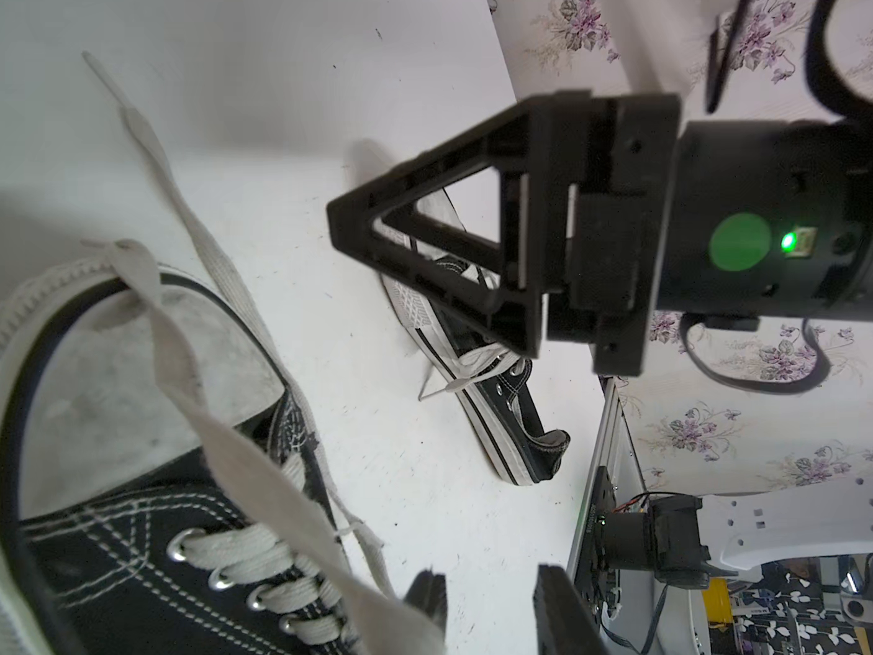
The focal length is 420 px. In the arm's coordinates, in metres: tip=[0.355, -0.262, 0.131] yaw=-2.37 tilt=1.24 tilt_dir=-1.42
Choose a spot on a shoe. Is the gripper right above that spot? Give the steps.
Shoe: pixel (487, 374)
Where the gripper would land: (269, 574)
Gap right in the image ≈ 0.138 m
Gap up in the image ≈ 0.109 m
Image right, in the arm's axes = (cos(yaw), sin(yaw)) = (cos(-2.37), sin(-2.37)) = (-0.717, -0.697)
Image up, in the arm's axes = (-sin(yaw), cos(yaw)) = (0.697, -0.717)
Move = gap right × image right + gap up × image up = 0.138 × (-0.717, -0.697) + 0.109 × (0.697, -0.717) = (-0.023, -0.174) m
Target = tip + move = (0.355, -0.262) + (-0.023, -0.174) = (0.332, -0.436) m
Distance to move = √((-0.023)² + (-0.174)²) = 0.176 m
Lined up (within 0.02 m)? 0.176 ≥ 0.02, so no
